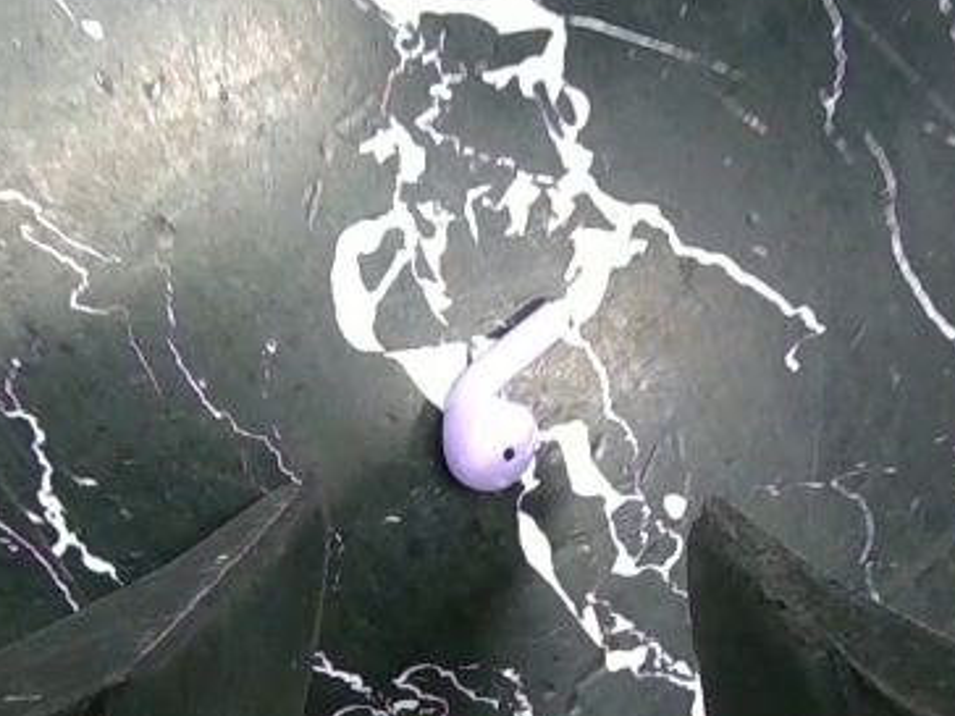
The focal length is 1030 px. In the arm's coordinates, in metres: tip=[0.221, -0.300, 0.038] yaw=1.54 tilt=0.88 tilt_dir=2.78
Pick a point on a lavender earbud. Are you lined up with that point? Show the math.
Lavender earbud: pixel (489, 431)
Where the gripper would land, going straight down: (455, 493)
Offset right in the image ≈ 0.004 m
Offset up in the image ≈ 0.011 m
Image right, in the arm's axes = (cos(yaw), sin(yaw)) = (cos(1.54), sin(1.54)) = (0.031, 1.000)
Image up, in the arm's axes = (-sin(yaw), cos(yaw)) = (-1.000, 0.031)
Move = offset right · image right + offset up · image up = 0.004 · (0.031, 1.000) + 0.011 · (-1.000, 0.031) = (-0.011, 0.004) m
New position = tip + move = (0.221, -0.300) + (-0.011, 0.004) = (0.210, -0.296) m
Length of the move = √((-0.011)² + 0.004²) = 0.012 m
Lined up (within 0.02 m)? 0.012 < 0.02, so yes
